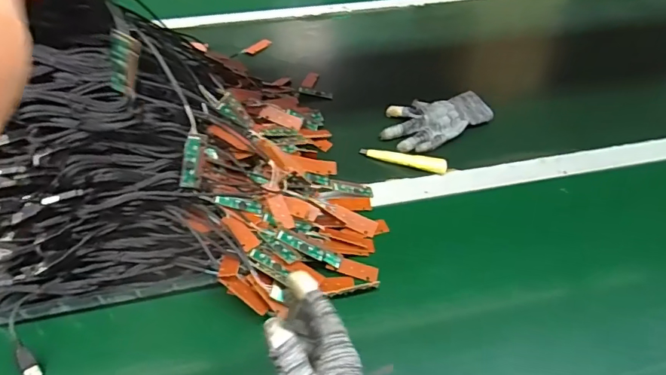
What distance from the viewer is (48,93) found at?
472mm

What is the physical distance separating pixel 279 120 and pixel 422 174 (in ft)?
0.722

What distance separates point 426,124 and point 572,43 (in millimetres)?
1124

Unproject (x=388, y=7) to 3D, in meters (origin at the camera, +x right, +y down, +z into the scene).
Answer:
(0.122, -0.396, 1.048)

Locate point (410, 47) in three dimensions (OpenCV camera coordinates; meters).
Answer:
(0.178, -0.323, 1.095)

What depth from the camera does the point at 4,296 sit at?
1.675 feet

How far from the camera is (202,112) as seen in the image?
61.7cm

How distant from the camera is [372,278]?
21.75 inches

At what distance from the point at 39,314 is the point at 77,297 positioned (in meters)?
0.041

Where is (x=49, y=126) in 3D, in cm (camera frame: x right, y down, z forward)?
(-29.3, -6.3, 49.1)

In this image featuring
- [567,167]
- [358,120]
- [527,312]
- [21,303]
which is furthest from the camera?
[358,120]

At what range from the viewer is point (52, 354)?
58.1cm

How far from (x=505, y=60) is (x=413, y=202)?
51.92 inches

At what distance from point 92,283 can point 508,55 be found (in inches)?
63.68

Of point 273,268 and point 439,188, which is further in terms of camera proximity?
point 439,188

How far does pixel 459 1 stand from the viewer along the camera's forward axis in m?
1.064

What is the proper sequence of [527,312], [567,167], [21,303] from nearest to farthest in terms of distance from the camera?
[21,303] < [527,312] < [567,167]

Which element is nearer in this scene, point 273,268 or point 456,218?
point 273,268

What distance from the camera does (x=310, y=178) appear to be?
25.15 inches

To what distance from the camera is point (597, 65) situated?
153.9 cm

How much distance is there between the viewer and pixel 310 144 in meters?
0.684

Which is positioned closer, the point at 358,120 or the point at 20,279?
the point at 20,279

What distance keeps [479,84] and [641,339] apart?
1476mm
